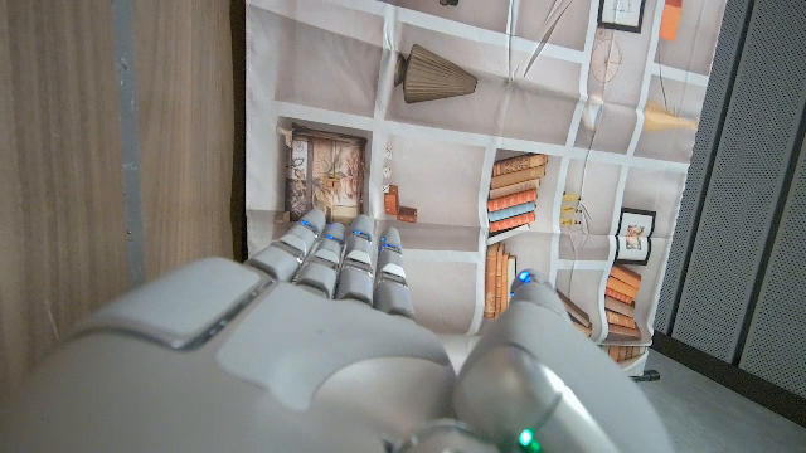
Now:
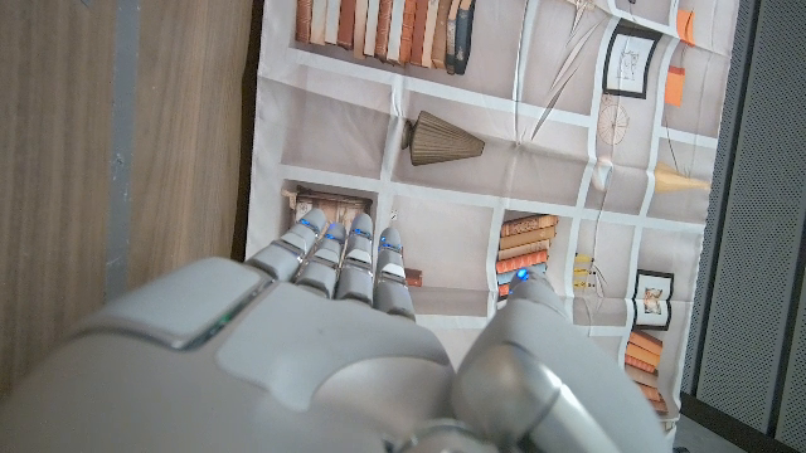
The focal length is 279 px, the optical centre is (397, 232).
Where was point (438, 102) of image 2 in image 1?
[431, 35]
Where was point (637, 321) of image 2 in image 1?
[619, 256]
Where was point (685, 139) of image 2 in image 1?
[677, 76]
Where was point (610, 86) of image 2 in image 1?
[605, 19]
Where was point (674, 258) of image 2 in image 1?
[657, 197]
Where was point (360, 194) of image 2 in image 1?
[355, 132]
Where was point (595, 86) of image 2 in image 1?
[590, 19]
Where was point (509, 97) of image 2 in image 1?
[502, 30]
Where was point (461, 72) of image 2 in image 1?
[454, 3]
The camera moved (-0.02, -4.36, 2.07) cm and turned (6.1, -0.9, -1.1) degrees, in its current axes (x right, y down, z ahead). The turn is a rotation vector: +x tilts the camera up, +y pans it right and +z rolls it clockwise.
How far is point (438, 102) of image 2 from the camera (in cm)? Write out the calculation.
Match in image 1: (431, 35)
Lens distortion: small, but non-square pixels can throw off triangulation
Depth ≈ 42.5 cm
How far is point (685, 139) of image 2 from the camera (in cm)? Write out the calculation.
Match in image 1: (677, 76)
Lens distortion: small, but non-square pixels can throw off triangulation
Depth ≈ 53.1 cm
